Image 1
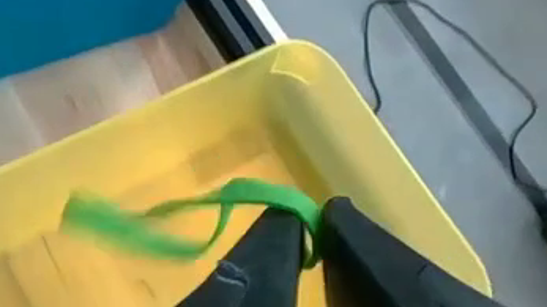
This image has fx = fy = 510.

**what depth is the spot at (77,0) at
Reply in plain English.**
From where the picture was taken, the spot at (77,0) is about 191 mm away.

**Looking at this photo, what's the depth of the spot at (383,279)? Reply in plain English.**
The depth of the spot at (383,279) is 71 mm.

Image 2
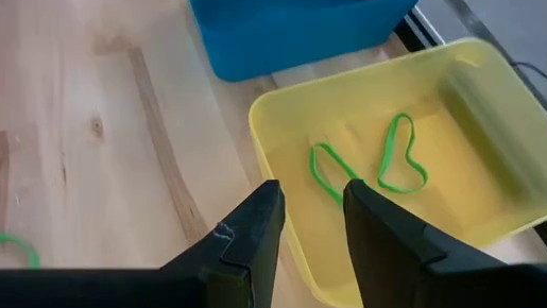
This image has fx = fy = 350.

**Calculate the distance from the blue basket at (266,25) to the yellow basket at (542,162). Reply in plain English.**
Going straight from the blue basket at (266,25) to the yellow basket at (542,162) covers 207 mm.

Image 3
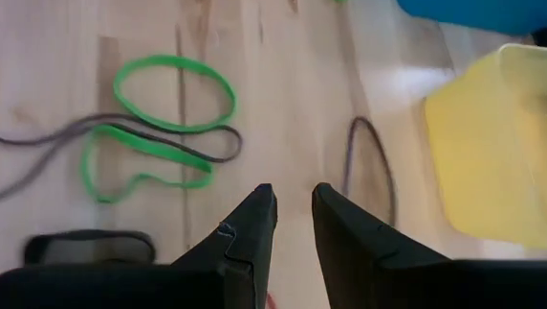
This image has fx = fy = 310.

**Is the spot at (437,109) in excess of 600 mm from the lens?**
No.

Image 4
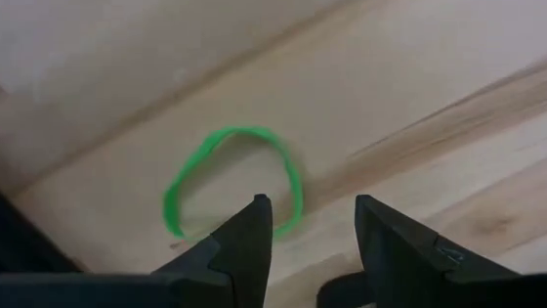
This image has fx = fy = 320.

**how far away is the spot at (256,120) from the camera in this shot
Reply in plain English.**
The distance between the lens and the spot at (256,120) is 124 mm.

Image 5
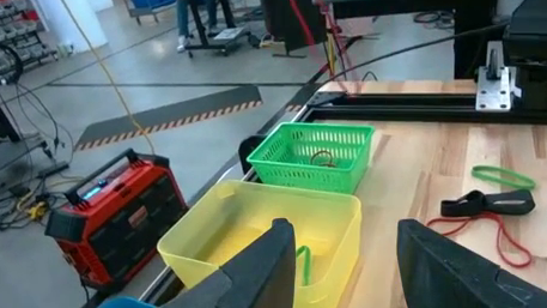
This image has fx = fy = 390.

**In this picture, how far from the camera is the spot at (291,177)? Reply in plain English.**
The spot at (291,177) is at a depth of 508 mm.

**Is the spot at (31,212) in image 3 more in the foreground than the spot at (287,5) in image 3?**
Yes.

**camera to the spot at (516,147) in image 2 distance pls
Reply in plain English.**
Relative to the camera, the spot at (516,147) in image 2 sits at a depth of 239 mm.

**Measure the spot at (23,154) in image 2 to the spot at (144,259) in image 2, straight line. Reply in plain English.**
The distance separating the spot at (23,154) in image 2 and the spot at (144,259) in image 2 is roughly 119 mm.

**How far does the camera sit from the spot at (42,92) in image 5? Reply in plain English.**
The photo places the spot at (42,92) in image 5 at a depth of 4630 mm.

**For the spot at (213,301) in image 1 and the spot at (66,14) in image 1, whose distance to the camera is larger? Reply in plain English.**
Of the spot at (213,301) in image 1 and the spot at (66,14) in image 1, the more distant from the viewpoint is the spot at (66,14) in image 1.

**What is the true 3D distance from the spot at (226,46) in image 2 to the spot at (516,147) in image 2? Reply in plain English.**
The spot at (516,147) in image 2 lies at a distance from the spot at (226,46) in image 2 of about 218 mm.

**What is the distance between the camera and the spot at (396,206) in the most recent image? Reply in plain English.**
The spot at (396,206) in the most recent image appears at a camera distance of 465 mm.

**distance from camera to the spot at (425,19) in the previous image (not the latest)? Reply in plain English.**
By my estimate, the spot at (425,19) in the previous image (not the latest) is 110 mm from the camera.

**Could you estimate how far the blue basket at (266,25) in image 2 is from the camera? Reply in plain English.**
The blue basket at (266,25) in image 2 is at a depth of 233 mm.

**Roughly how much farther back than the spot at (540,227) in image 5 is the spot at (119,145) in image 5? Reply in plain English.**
The spot at (119,145) in image 5 is more remote from the camera than the spot at (540,227) in image 5 by 2563 mm.

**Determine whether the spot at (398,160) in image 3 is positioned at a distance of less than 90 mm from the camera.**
No.

